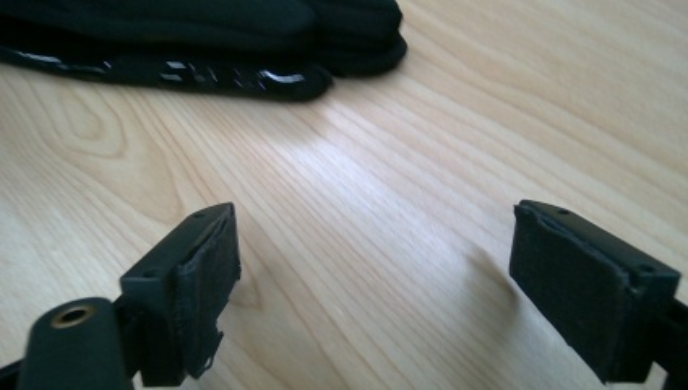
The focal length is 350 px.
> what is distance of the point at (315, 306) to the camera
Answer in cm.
~10 centimeters
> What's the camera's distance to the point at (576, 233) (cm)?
~7 centimeters
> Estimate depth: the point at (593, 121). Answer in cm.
~14 centimeters
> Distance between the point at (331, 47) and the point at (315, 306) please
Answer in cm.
~10 centimeters
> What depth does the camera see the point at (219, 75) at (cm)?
~13 centimeters
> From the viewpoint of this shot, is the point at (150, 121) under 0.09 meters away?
no
